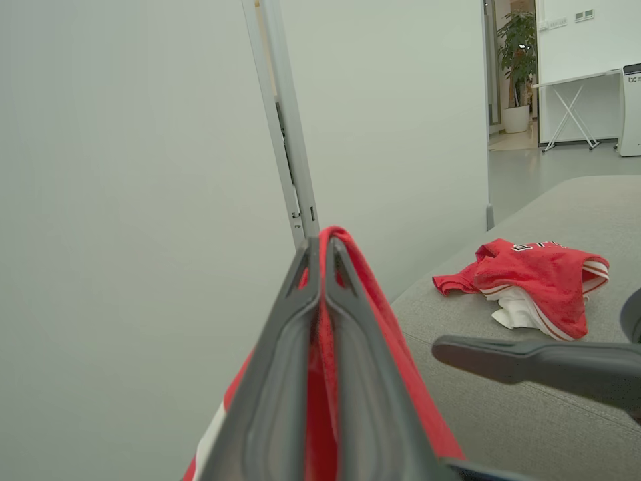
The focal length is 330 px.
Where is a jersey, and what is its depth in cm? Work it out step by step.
Position in the image: (541, 281)
Endpoints: (506, 327), (531, 242)
Size in the image = √((531 - 506)² + (327 - 242)²) = 89 px
Physical size ≈ 12.4 cm
Distance = focal length · physical size / size in the image = 330 · 12.4 / 89 = 46.0 cm
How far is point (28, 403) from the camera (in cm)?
46.0
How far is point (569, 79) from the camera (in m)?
3.146
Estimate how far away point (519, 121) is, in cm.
453.1
